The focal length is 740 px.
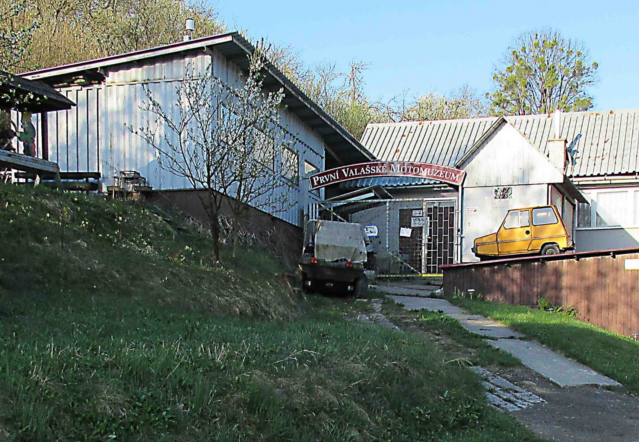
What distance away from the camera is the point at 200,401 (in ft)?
22.1

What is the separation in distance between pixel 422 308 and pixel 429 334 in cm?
367

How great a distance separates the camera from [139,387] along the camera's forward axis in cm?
665

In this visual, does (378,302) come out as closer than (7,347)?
No

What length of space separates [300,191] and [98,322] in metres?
17.7

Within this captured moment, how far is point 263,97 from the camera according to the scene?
19355 mm

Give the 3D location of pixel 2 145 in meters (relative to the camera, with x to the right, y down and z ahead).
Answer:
(-7.21, -1.72, 16.66)

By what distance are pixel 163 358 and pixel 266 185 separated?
15099 mm

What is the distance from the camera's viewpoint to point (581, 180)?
32.8 meters

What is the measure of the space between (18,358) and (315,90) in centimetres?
4025

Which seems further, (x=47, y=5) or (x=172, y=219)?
(x=47, y=5)

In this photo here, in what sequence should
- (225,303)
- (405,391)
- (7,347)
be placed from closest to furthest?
(7,347) < (405,391) < (225,303)

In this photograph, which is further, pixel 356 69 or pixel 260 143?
pixel 356 69

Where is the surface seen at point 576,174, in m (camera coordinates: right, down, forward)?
(11.34, -2.03, 32.95)

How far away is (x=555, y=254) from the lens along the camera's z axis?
2177 centimetres

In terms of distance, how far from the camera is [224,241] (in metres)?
18.6

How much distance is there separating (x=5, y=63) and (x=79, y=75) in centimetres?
999

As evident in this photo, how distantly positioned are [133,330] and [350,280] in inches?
435

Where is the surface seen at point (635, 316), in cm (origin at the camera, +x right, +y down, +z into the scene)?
(827, 251, 1955)

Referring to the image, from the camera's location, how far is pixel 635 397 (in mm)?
12323

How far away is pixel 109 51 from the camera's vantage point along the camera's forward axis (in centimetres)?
3088

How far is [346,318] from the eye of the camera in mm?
15956

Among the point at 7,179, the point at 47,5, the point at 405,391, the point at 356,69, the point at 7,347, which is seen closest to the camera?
the point at 7,347
